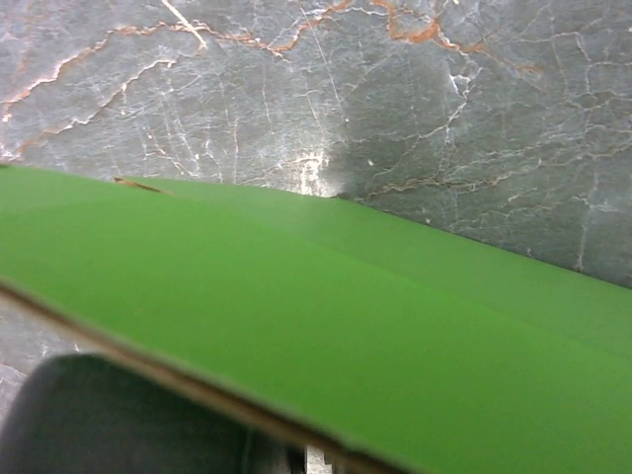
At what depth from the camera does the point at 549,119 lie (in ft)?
0.41

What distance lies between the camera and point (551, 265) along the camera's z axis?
0.13 meters

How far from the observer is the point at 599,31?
116 mm

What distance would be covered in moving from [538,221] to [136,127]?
157mm

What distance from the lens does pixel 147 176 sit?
0.528ft

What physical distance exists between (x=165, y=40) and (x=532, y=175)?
14.2 cm

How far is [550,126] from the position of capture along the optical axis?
4.88 inches

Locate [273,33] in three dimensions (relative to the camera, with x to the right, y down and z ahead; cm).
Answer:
(-1.8, -7.3, 13.7)

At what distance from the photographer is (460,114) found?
12.9 cm

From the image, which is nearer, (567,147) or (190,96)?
(567,147)

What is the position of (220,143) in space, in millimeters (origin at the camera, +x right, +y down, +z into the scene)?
(-40, -37, 151)

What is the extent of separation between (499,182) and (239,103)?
98 mm

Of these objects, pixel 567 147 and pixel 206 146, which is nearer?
pixel 567 147

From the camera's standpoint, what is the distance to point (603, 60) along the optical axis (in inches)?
4.61

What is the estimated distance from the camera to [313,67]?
13.6 centimetres

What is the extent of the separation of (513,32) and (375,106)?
1.89 inches
